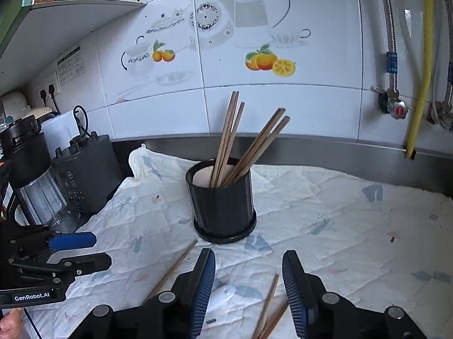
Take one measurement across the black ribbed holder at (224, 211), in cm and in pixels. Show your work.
True size ≈ 9.4 cm
Opposite edges: (193, 205), (252, 195)
Size in the image = √((252 − 193)² + (205 − 195)²) = 60 px
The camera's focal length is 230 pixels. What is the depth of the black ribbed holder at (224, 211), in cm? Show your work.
Distance from the camera = focal length × true size / size in the image = 230 × 9.4 / 60 = 36.0 cm
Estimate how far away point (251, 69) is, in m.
0.393
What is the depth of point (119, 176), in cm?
53.7
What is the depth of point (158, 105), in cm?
48.7
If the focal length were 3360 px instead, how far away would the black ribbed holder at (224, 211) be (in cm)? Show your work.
Distance from the camera = focal length × true size / size in the image = 3360 × 9.4 / 60 = 526.4 cm
